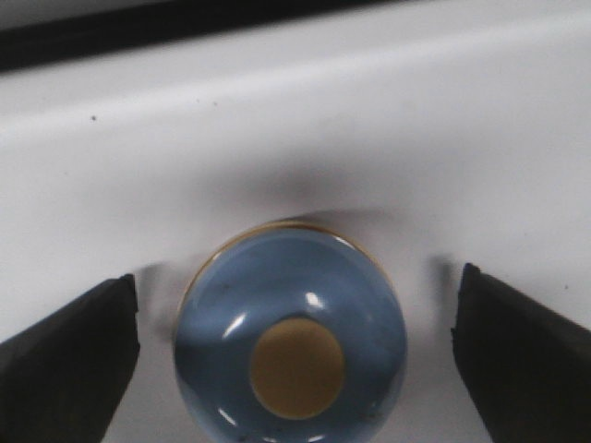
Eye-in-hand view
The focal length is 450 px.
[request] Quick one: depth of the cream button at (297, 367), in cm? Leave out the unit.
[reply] 9.7
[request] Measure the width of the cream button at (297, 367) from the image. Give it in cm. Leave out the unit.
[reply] 2.0
